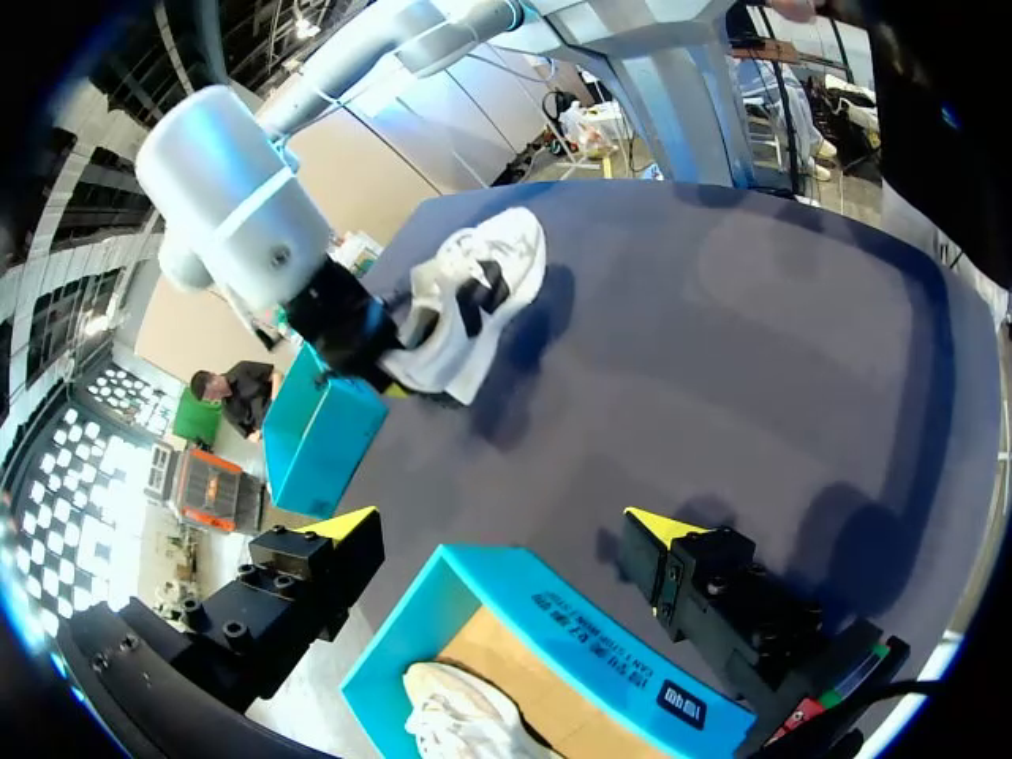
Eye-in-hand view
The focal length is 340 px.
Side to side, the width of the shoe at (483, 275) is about 5.1 in.
